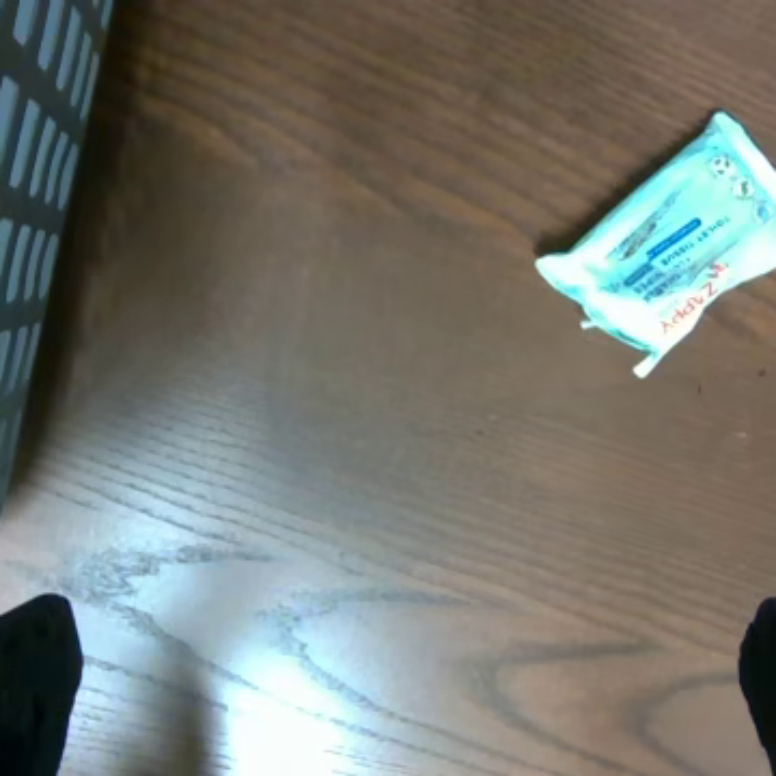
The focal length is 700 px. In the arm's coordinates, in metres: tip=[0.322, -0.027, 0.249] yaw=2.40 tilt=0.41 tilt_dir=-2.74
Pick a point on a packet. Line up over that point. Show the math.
Packet: pixel (710, 225)
Where the gripper would land: (310, 412)
Gap right in the image ≈ 0.192 m
Gap up in the image ≈ 0.093 m
Image right, in the arm's axes = (cos(yaw), sin(yaw)) = (cos(2.40), sin(2.40)) = (-0.737, 0.675)
Image up, in the arm's axes = (-sin(yaw), cos(yaw)) = (-0.675, -0.737)
Move = gap right × image right + gap up × image up = 0.192 × (-0.737, 0.675) + 0.093 × (-0.675, -0.737) = (-0.204, 0.061) m
Target = tip + move = (0.322, -0.027) + (-0.204, 0.061) = (0.118, 0.034) m
Distance to move = √((-0.204)² + 0.061²) = 0.213 m
Lined up before moving (within 0.02 m)? 0.213 ≥ 0.02, so no
